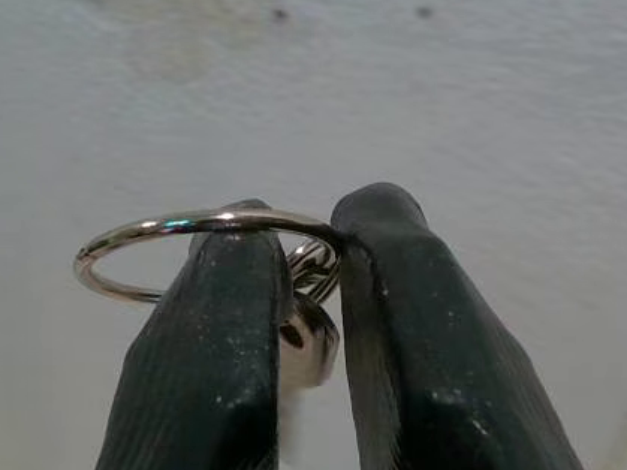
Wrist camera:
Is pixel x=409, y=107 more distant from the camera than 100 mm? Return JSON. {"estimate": true}
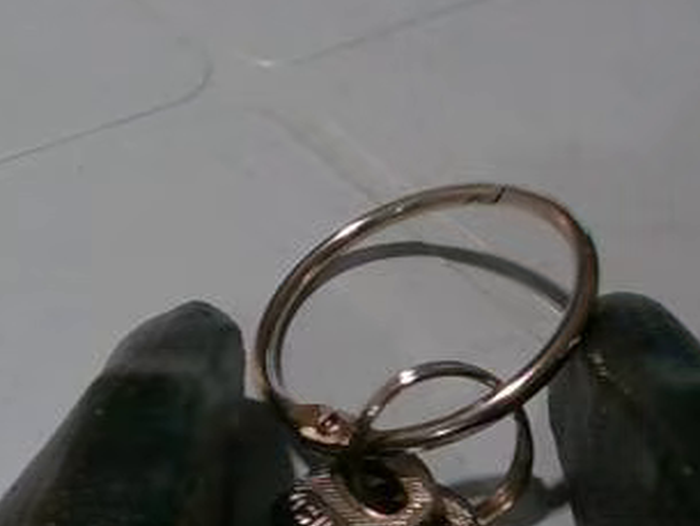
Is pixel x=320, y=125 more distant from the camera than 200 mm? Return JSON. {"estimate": false}
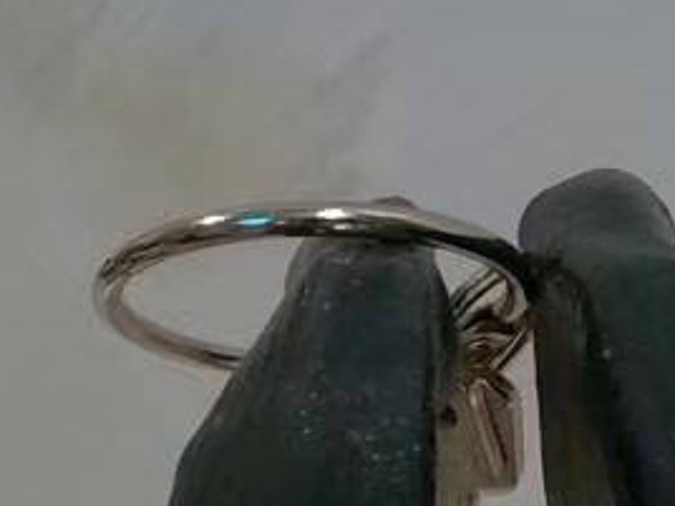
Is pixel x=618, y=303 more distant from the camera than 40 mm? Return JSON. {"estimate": true}
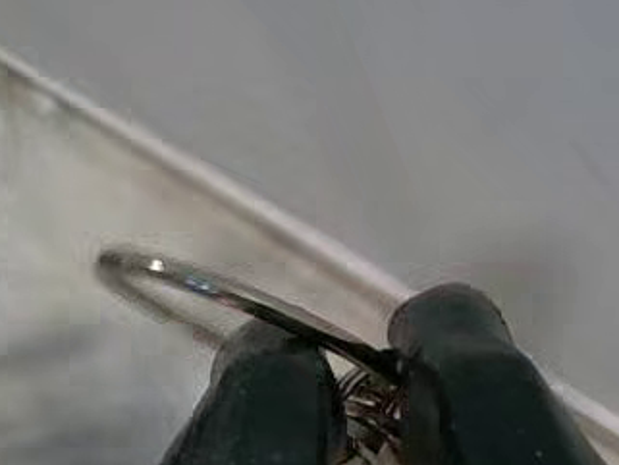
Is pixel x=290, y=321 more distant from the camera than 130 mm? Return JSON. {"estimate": false}
